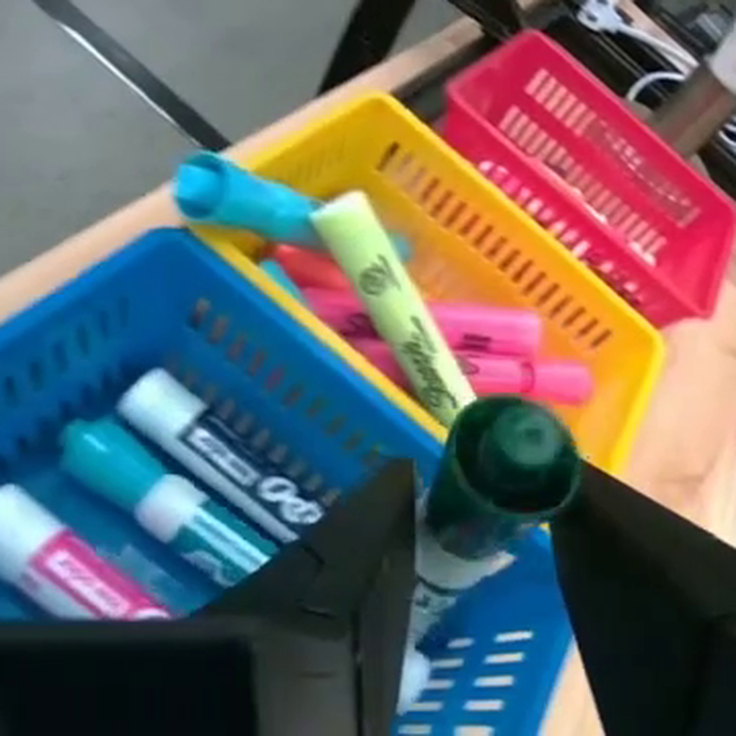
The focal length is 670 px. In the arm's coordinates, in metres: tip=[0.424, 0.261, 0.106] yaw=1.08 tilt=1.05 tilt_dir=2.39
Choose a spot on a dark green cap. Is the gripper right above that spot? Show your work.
Dark green cap: pixel (503, 461)
Going straight down, the gripper lands at: (302, 654)
Error right in the picture ≈ -0.011 m, ignoring height (the point only appears right of the landing spot because of the viewpoint)
Error up in the picture ≈ -0.009 m, ignoring height (the point only appears above the landing spot because of the viewpoint)
Picture right, in the arm's axes = (cos(yaw), sin(yaw)) = (cos(1.08), sin(1.08)) = (0.471, 0.882)
Picture up, in the arm's axes = (-sin(yaw), cos(yaw)) = (-0.882, 0.471)
Move = error right * picture right + error up * picture up = -0.011 * (0.471, 0.882) + (-0.009) * (-0.882, 0.471) = (0.003, -0.014) m
New position = tip + move = (0.424, 0.261) + (0.003, -0.014) = (0.427, 0.247) m
Length of the move = sqrt(0.003^2 + (-0.014)^2) = 0.014 m
Lined up (within 0.02 m)? 0.014 < 0.02, so yes
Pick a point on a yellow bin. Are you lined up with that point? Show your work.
Yellow bin: pixel (544, 266)
Going straight down, the gripper lands at: (302, 654)
Error right in the picture ≈ 0.066 m
Error up in the picture ≈ 0.141 m
Picture right, in the arm's axes = (cos(yaw), sin(yaw)) = (cos(1.08), sin(1.08)) = (0.471, 0.882)
Picture up, in the arm's axes = (-sin(yaw), cos(yaw)) = (-0.882, 0.471)
Move = error right * picture right + error up * picture up = 0.066 * (0.471, 0.882) + 0.141 * (-0.882, 0.471) = (-0.093, 0.125) m
New position = tip + move = (0.424, 0.261) + (-0.093, 0.125) = (0.331, 0.386) m
Length of the move = sqrt((-0.093)^2 + 0.125^2) = 0.156 m
Lined up (within 0.02 m)? 0.156 >= 0.02, so no
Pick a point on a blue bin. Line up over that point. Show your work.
Blue bin: pixel (17, 442)
Going straight down, the gripper lands at: (302, 654)
Error right in the picture ≈ -0.086 m
Error up in the picture ≈ 0.036 m
Picture right, in the arm's axes = (cos(yaw), sin(yaw)) = (cos(1.08), sin(1.08)) = (0.471, 0.882)
Picture up, in the arm's axes = (-sin(yaw), cos(yaw)) = (-0.882, 0.471)
Move = error right * picture right + error up * picture up = -0.086 * (0.471, 0.882) + 0.036 * (-0.882, 0.471) = (-0.072, -0.059) m
New position = tip + move = (0.424, 0.261) + (-0.072, -0.059) = (0.352, 0.202) m
Length of the move = sqrt((-0.072)^2 + (-0.059)^2) = 0.093 m
Already lined up (within 0.02 m)? 0.093 >= 0.02, so no
